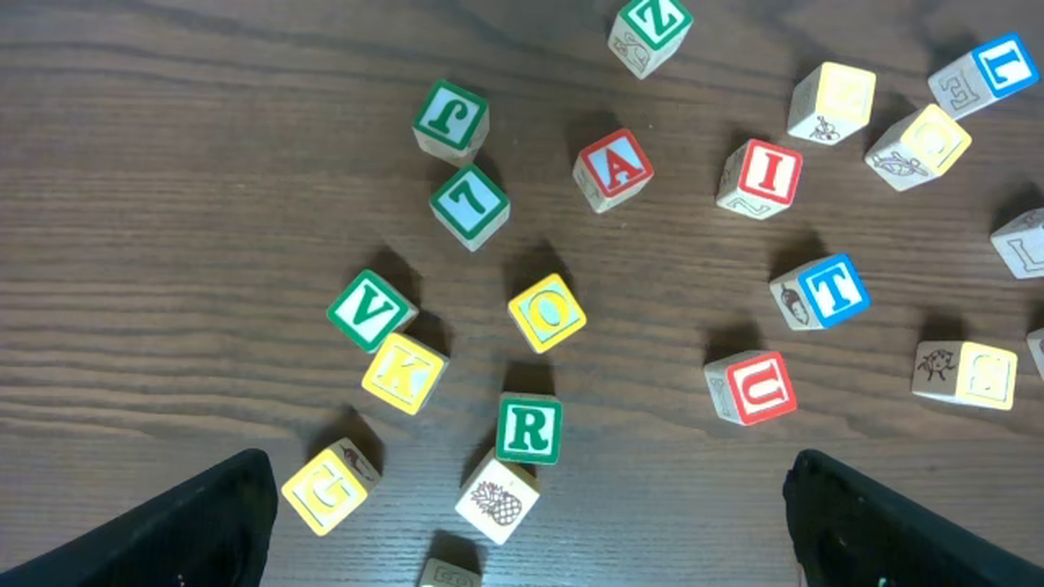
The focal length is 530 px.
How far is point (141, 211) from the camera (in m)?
0.284
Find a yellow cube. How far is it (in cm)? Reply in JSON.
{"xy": [545, 310], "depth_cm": 25.9}
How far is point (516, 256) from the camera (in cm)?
29.1
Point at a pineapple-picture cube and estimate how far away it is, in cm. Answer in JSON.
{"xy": [501, 489], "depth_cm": 24.9}
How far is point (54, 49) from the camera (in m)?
0.290
